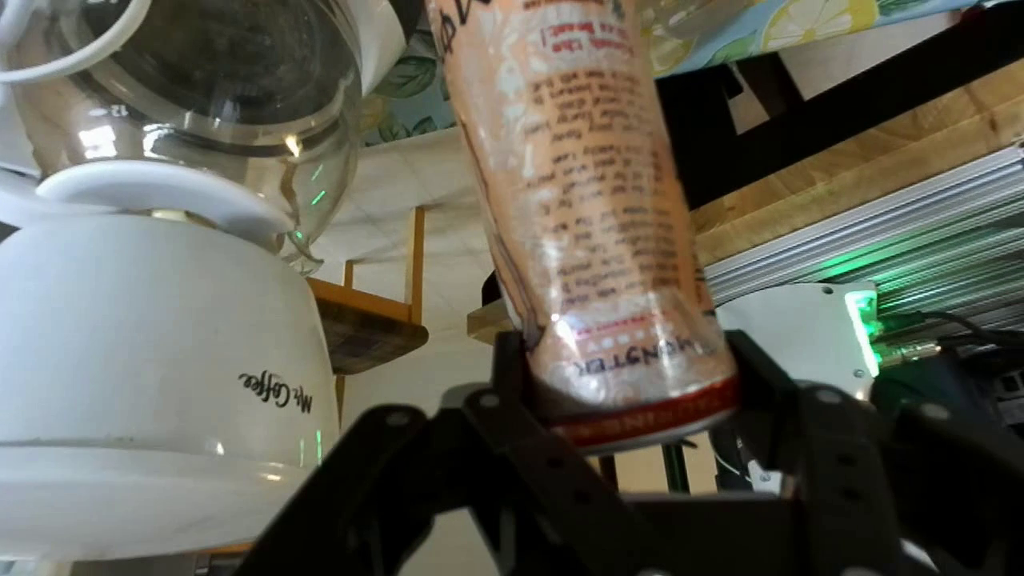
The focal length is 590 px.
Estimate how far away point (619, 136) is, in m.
0.143
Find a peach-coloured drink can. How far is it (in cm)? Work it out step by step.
Position in the image: (553, 93)
Opposite edges: (489, 236), (680, 185)
Apparent span = √((680 - 489)² + (236 - 185)²) = 198 px
Actual span ≈ 5.1 cm
Depth = focal length · actual span / apparent span = 590 · 5.1 / 198 = 15.2 cm
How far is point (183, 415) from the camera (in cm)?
16.9
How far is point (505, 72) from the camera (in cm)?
14.5
